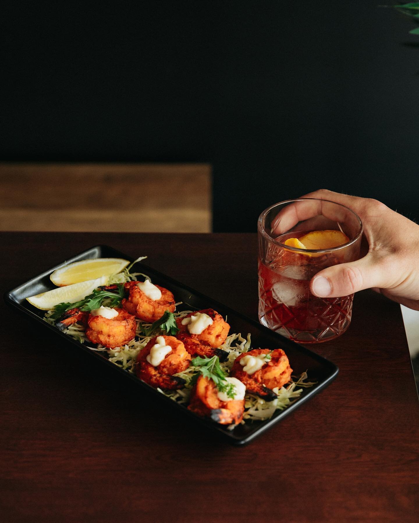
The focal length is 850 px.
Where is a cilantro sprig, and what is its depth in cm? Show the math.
Location: (92, 301)
Opposite edges: (51, 315), (124, 292)
Apparent span = sqrt((124 - 51)^2 + (315 - 292)^2) = 77 px
True span ≈ 6.5 cm
Depth = focal length * true span / apparent span = 850 * 6.5 / 77 = 71.8 cm
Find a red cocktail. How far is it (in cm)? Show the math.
Location: (301, 268)
Opposite edges: (296, 341), (312, 198)
Apparent span = sqrt((312 - 296)^2 + (341 - 198)^2) = 144 px
True span ≈ 12.0 cm
Depth = focal length * true span / apparent span = 850 * 12.0 / 144 = 70.8 cm
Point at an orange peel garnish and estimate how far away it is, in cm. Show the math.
Location: (318, 240)
Opposite edges: (284, 244), (348, 237)
Apparent span = sqrt((348 - 284)^2 + (244 - 237)^2) = 64 px
True span ≈ 5.5 cm
Depth = focal length * true span / apparent span = 850 * 5.5 / 64 = 73.0 cm
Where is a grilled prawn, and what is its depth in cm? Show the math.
Location: (102, 326)
Opposite edges: (60, 318), (134, 331)
Apparent span = sqrt((134 - 60)^2 + (331 - 318)^2) = 75 px
True span ≈ 6.0 cm
Depth = focal length * true span / apparent span = 850 * 6.0 / 75 = 68.0 cm
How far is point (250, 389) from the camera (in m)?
0.622
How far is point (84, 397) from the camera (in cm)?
65.6
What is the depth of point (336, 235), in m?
0.730
